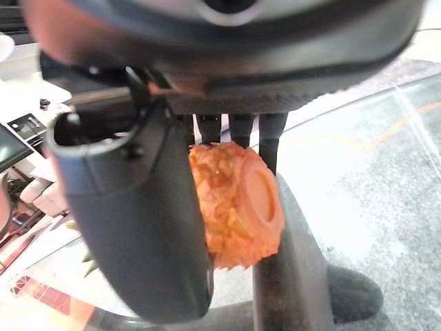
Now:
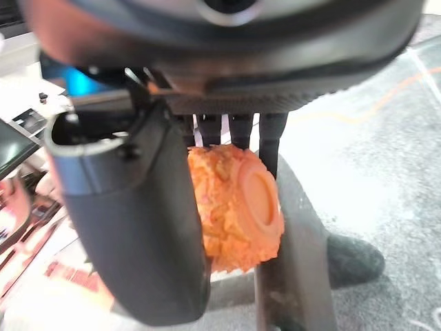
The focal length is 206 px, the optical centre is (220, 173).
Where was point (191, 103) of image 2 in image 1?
on the gripper
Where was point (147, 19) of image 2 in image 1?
on the gripper
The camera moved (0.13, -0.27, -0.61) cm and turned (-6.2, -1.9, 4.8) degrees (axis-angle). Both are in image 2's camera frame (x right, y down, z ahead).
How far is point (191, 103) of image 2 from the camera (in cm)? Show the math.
Match in image 1: it moves with the camera, so can't triangulate
Depth by eye ≈ 6.3 cm
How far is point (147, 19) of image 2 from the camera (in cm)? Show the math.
Match in image 1: it moves with the camera, so can't triangulate
Depth by eye ≈ 4.1 cm
